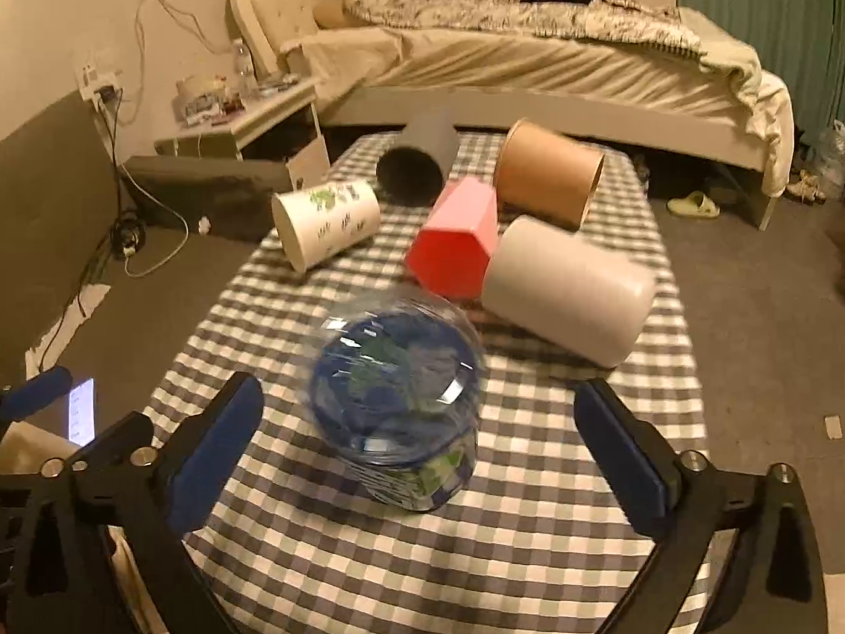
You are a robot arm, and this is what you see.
Input: How wide do my fingers need to spread to hold the grey cup at pixel (415,166)? Tell me briefly.
Output: About 2.5 inches.
Input: How far from the camera would you say the tan cup at pixel (549,175) is? Tell me briefly.
Output: 12.2 inches or so.
Input: I'm trying to figure out if the white cup at pixel (326,219) or the grey cup at pixel (415,166) is closer to the camera. Which? Tell me briefly.
Output: The white cup, it seems.
